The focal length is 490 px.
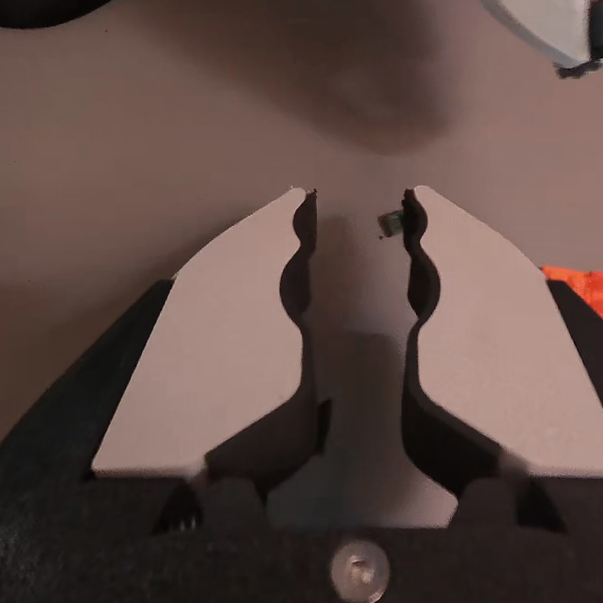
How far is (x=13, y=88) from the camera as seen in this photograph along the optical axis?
0.624 ft

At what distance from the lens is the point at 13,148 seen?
186 millimetres

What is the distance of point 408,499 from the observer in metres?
0.16

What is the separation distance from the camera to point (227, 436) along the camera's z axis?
0.07 meters

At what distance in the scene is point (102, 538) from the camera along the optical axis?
0.06 m

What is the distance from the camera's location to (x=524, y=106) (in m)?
0.18

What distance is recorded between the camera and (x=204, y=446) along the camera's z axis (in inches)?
2.79

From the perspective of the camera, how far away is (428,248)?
99mm

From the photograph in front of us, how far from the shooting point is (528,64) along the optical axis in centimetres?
18.1
